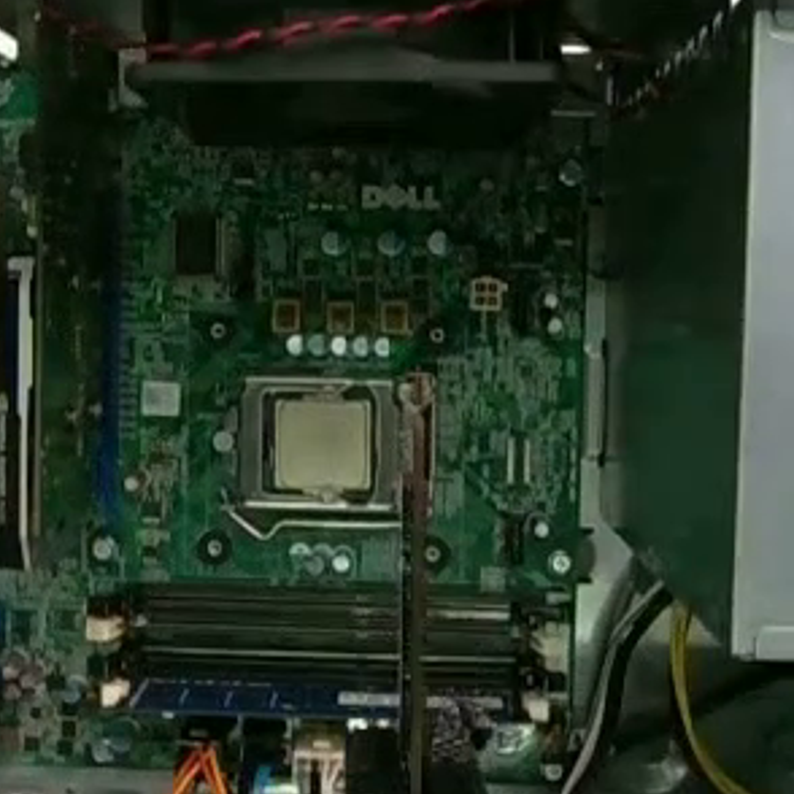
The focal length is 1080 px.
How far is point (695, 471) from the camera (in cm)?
25.5
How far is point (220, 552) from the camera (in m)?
0.371
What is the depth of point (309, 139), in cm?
30.5
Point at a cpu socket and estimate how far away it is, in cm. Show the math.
Pixel: (320, 446)
Edge pixels: (316, 518), (323, 378)
Apparent span = sqrt((323 - 316)^2 + (518 - 378)^2) = 140 px
Real span: about 4.8 cm
Depth = focal length * real span / apparent span = 1080 * 4.8 / 140 = 37.0 cm
